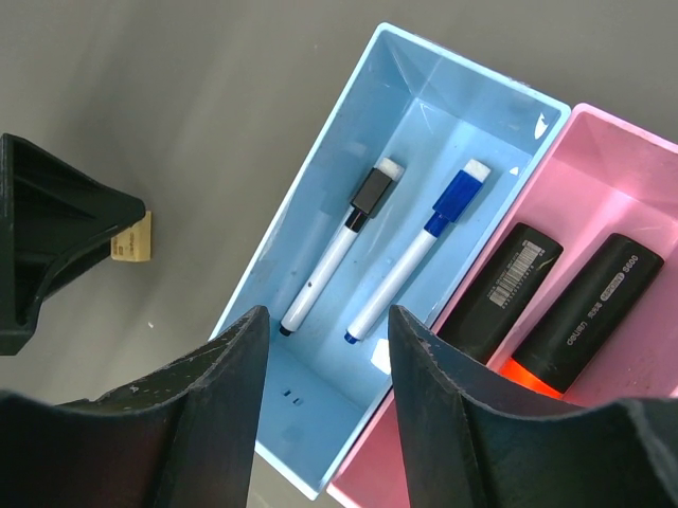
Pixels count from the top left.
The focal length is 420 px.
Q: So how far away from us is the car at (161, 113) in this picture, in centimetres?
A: Not visible
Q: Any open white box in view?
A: No
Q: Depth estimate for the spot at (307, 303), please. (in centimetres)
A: 23.0
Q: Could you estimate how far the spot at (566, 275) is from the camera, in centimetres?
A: 19.6
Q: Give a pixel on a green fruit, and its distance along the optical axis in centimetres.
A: Not visible
